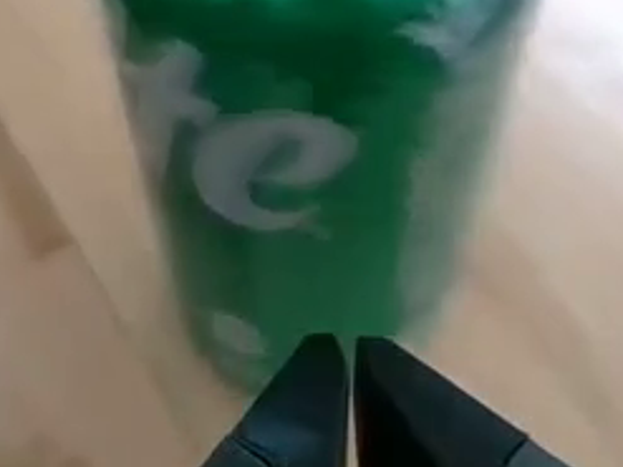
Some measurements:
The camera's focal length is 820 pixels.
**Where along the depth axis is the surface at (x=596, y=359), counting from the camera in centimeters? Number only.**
19.3

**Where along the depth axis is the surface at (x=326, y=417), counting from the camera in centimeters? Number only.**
7.9

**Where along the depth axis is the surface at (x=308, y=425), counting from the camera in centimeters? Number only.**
7.7

